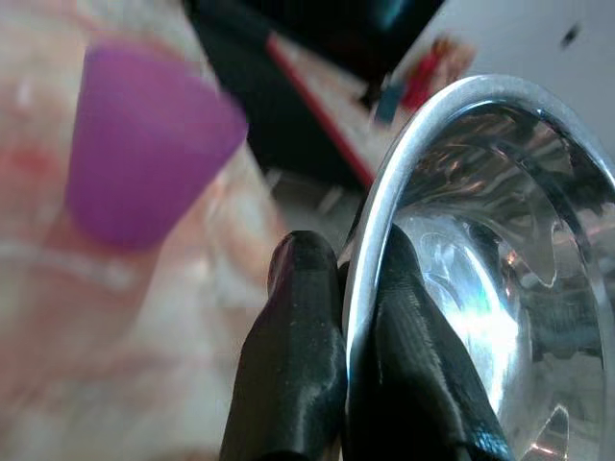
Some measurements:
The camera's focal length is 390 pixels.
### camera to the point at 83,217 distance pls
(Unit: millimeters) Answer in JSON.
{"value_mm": 193}

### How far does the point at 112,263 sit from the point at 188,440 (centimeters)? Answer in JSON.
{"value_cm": 8.9}

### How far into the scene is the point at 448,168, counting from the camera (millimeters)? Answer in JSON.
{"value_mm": 132}

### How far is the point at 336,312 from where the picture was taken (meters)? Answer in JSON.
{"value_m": 0.065}

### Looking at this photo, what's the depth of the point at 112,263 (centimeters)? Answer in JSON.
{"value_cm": 18.8}

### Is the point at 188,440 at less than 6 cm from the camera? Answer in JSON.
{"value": false}

